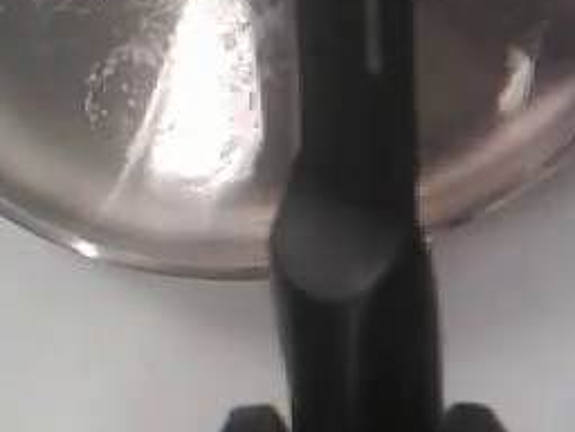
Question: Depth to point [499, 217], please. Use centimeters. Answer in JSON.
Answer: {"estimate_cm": 26.3}

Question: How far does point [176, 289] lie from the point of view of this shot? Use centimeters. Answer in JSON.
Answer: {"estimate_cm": 28.8}

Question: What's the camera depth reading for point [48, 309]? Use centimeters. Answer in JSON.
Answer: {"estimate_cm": 30.0}

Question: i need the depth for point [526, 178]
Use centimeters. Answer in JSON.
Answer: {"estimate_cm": 25.9}

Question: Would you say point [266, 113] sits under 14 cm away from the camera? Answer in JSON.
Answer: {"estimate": false}

